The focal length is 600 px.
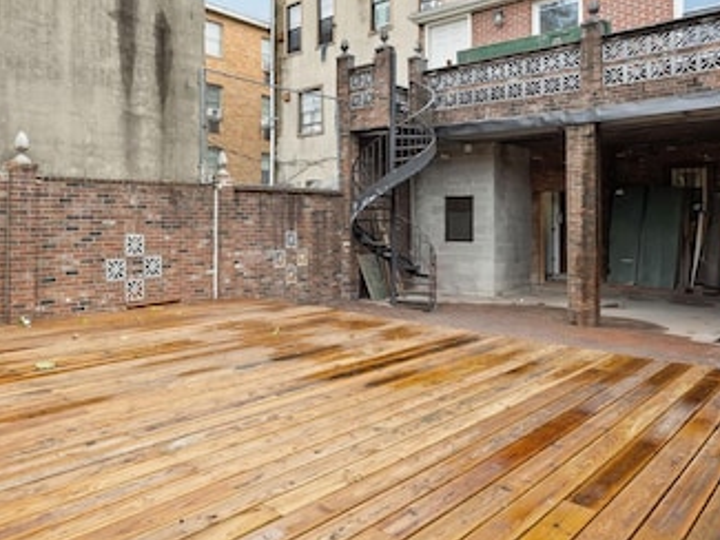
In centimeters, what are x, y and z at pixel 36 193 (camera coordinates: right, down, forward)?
(-358, -84, 597)

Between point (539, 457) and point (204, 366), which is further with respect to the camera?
point (204, 366)

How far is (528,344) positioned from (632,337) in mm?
2902

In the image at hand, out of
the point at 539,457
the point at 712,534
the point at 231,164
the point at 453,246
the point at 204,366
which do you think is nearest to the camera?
the point at 712,534

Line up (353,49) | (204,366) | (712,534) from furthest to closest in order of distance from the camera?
(353,49) > (204,366) > (712,534)

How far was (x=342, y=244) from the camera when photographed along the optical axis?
35.3 ft

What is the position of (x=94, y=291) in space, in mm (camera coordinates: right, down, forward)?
(-3171, 253, 6627)

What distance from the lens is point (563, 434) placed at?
11.7 ft

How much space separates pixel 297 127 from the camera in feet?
54.1

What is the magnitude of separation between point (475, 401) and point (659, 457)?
1.02 m

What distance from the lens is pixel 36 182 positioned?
5963mm

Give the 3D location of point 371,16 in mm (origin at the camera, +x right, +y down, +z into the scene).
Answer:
(182, -6677, 15471)

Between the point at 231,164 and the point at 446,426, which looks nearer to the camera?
the point at 446,426

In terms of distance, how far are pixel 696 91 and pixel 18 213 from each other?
8.47 metres

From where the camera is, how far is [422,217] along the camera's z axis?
12478mm

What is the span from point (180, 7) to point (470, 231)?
6.77 metres

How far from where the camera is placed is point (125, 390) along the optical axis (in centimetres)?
375

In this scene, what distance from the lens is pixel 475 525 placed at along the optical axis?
2418 millimetres

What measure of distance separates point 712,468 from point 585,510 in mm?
1019

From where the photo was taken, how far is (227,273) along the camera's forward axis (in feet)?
27.7

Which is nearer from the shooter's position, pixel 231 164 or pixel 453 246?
pixel 453 246

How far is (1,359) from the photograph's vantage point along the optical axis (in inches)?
169

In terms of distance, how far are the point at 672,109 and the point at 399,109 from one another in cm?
399
